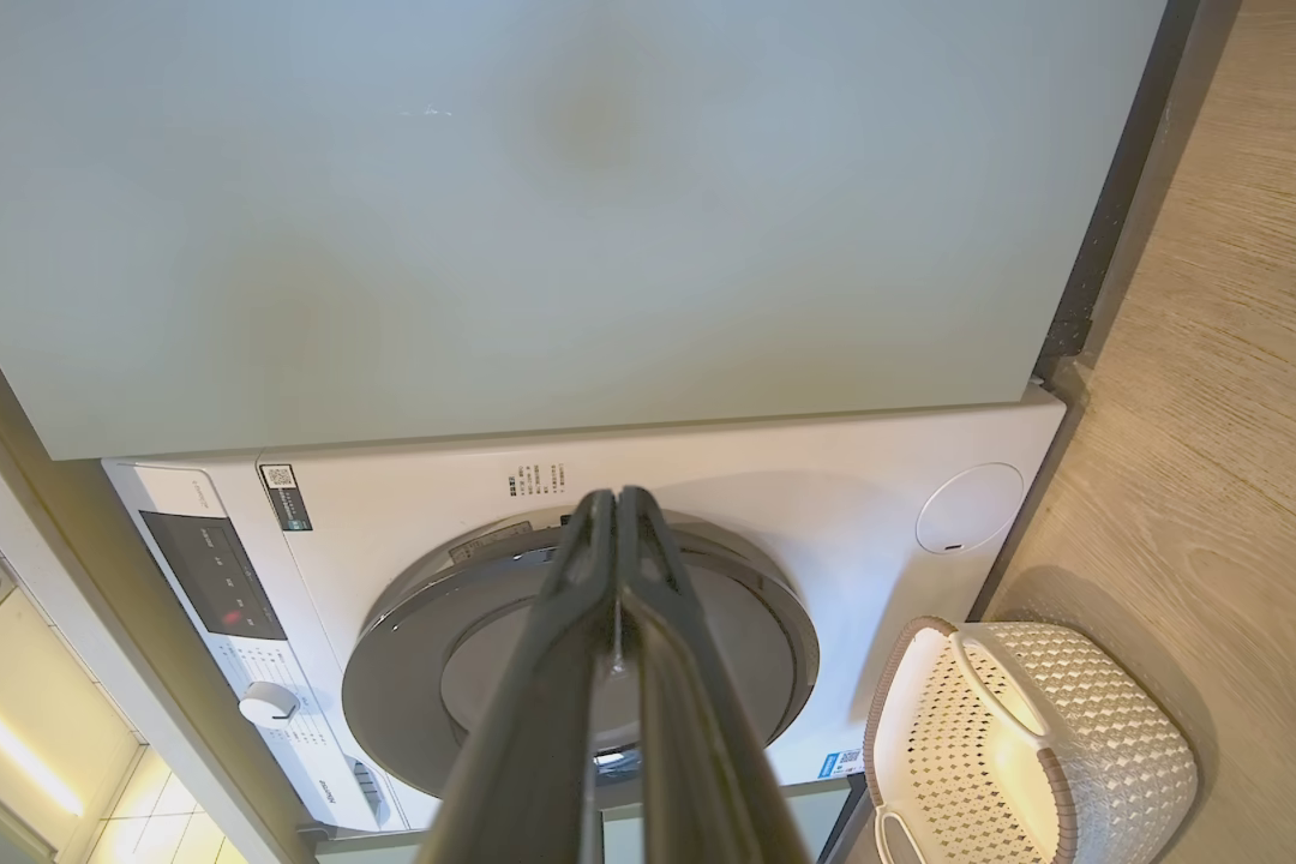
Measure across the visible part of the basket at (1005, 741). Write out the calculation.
True span ~ 30.5 cm
Edges: (865, 741), (1185, 741)
Span in the image = 1185 - 865 = 320 px
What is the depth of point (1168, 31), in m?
0.366
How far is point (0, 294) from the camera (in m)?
0.334
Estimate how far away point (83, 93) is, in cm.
29.5
